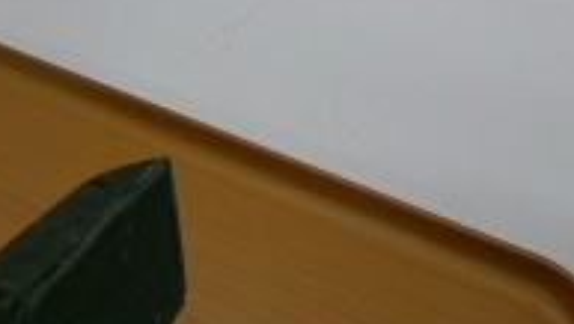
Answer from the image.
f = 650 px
Operator: Estimate how far from the lens the tray @ 218,280 is.
Robot: Roughly 23.9 centimetres
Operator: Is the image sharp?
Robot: No, the image is somewhat soft and blurry.
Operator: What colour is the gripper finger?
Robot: Very dark green, nearly black
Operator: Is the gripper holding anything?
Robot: No, nothing is seen held by the visible part of the gripper.
